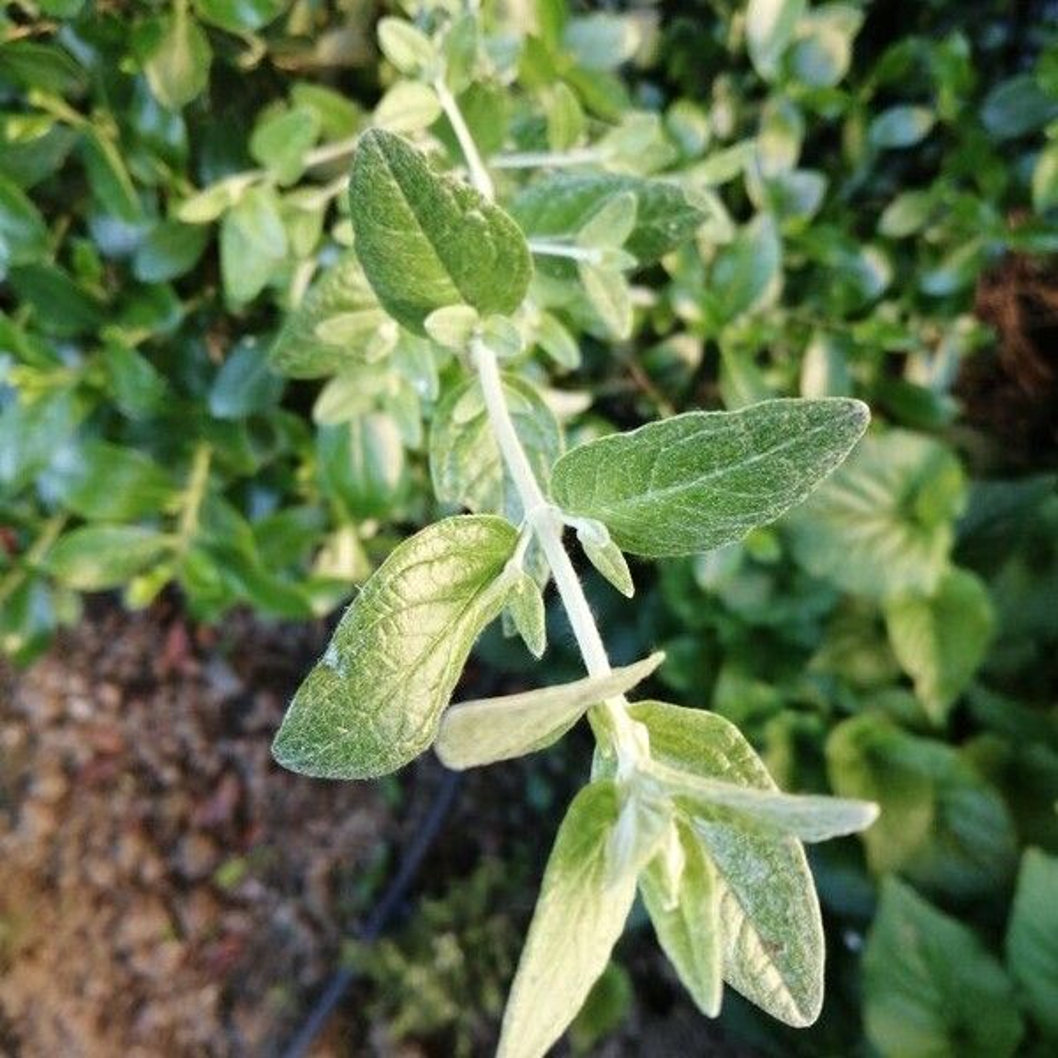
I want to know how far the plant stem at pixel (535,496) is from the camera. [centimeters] 26.5 cm, roughly.
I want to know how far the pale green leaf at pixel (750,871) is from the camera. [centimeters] 25.1 cm, roughly.
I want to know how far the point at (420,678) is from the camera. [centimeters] 25.0 cm, roughly.
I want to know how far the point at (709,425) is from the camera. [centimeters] 23.9 cm, roughly.
